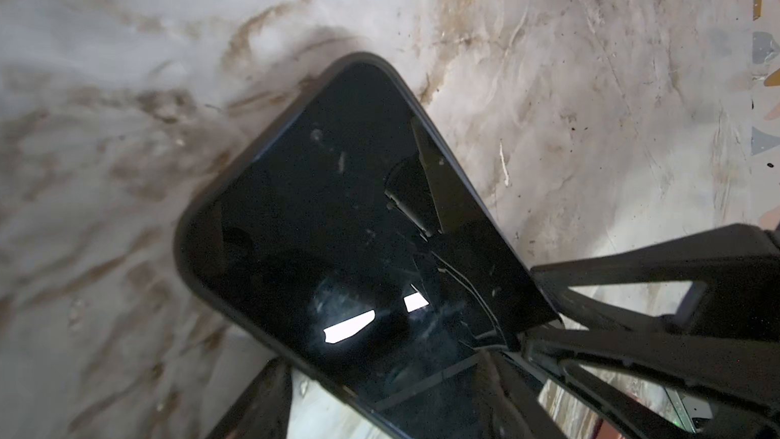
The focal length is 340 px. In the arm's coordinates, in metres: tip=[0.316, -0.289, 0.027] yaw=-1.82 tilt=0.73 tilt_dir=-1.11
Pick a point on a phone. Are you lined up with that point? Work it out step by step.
Phone: at (341, 243)
Spot straight below the gripper: (357, 360)
Error right in the image ~ -0.006 m
Error up in the image ~ 0.035 m
Image right, in the arm's axes = (cos(yaw), sin(yaw)) = (cos(-1.82), sin(-1.82)) = (-0.247, -0.969)
Image up, in the arm's axes = (-sin(yaw), cos(yaw)) = (0.969, -0.247)
Move = error right * image right + error up * image up = -0.006 * (-0.247, -0.969) + 0.035 * (0.969, -0.247) = (0.035, -0.003) m
New position = tip + move = (0.316, -0.289) + (0.035, -0.003) = (0.351, -0.292) m
Distance to move = sqrt(0.035**2 + (-0.003)**2) = 0.035 m
Lined up (within 0.02 m)? 0.035 >= 0.02, so no
